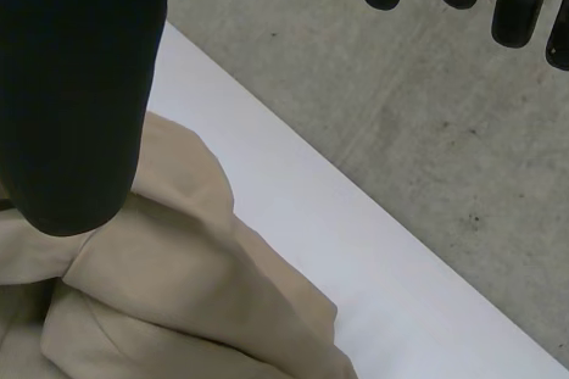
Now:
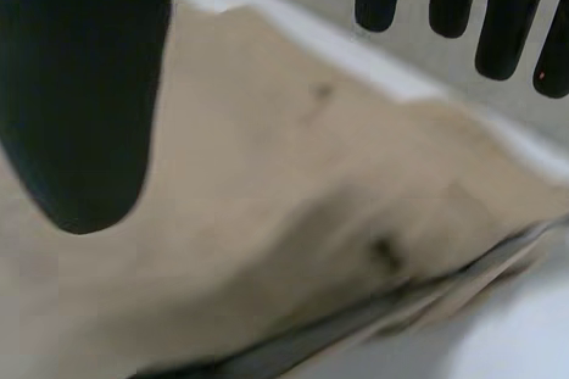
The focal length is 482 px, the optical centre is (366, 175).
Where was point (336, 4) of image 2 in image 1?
[337, 136]
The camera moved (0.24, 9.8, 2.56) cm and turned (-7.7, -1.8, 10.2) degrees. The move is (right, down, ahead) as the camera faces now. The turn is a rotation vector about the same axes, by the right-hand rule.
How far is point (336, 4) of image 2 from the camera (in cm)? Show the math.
Match in image 1: (337, 136)
Lens distortion: small
Corrected for the turn = (337, 136) rotated by (7.7, 1.8, -10.2) degrees = (339, 75)
Disparity in y = 75 - 4 = 71 px
Pixels from centre = 75 - 175 = -100 px
Depth = (focal length * move down - pixels from centre * move ahead) / disparity = (482 * 9.8 - (-100) * 2.56) / 71 = (4723.6 - (-256)) / 71 = 4979.6 / 71 = 70.1 cm
